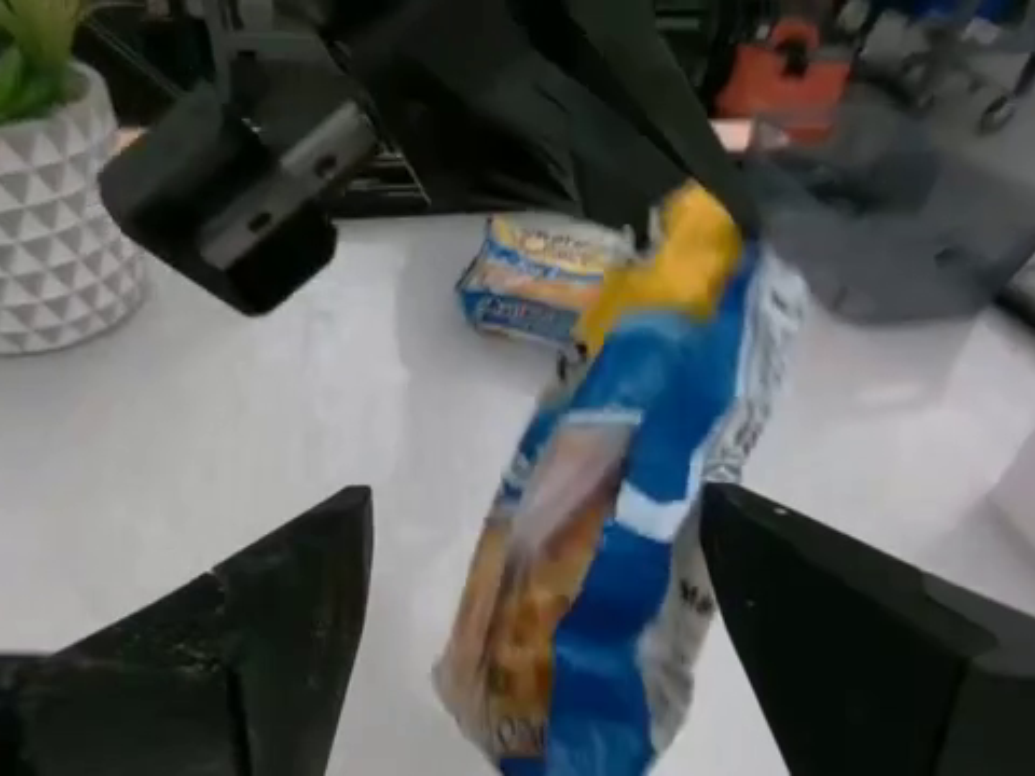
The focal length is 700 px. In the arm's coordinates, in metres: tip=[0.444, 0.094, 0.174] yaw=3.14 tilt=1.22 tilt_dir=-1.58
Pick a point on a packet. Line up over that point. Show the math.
Packet: pixel (606, 518)
Spot straight below the gripper: (534, 513)
Gap right in the image: about 0.010 m
Gap up in the image: about -0.005 m
Image right, in the arm's axes = (cos(yaw), sin(yaw)) = (cos(3.14), sin(3.14)) = (-1.000, 0.002)
Image up, in the arm's axes = (-sin(yaw), cos(yaw)) = (-0.002, -1.000)
Move = gap right * image right + gap up * image up = 0.010 * (-1.000, 0.002) + (-0.005) * (-0.002, -1.000) = (-0.010, 0.005) m
New position = tip + move = (0.444, 0.094) + (-0.010, 0.005) = (0.434, 0.099) m
Length of the move = sqrt((-0.010)^2 + 0.005^2) = 0.011 m
Lined up before moving (within 0.02 m)? 0.011 < 0.02, so yes
